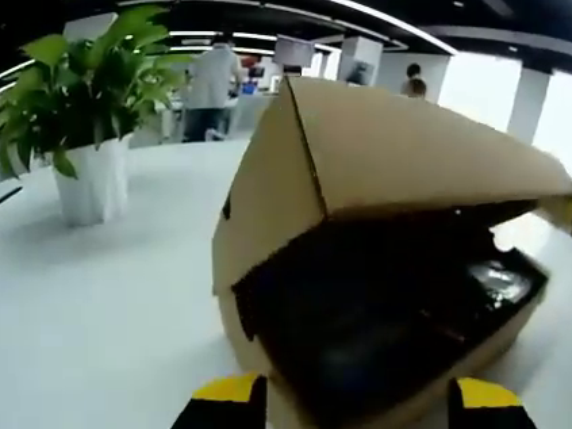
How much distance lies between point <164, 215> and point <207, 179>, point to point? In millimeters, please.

190 mm

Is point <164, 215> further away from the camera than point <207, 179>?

Nope

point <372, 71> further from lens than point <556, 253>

Yep

